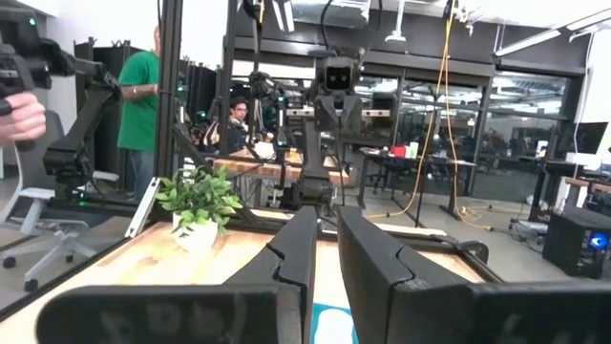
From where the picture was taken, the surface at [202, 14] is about 3.69 meters away.
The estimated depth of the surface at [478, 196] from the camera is 4.54 meters.
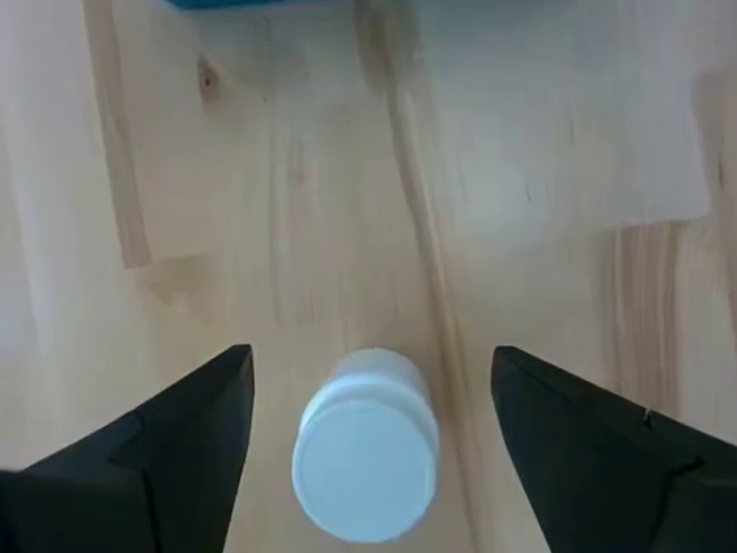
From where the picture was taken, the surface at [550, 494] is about 0.09 meters away.
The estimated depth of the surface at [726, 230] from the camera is 0.20 meters.
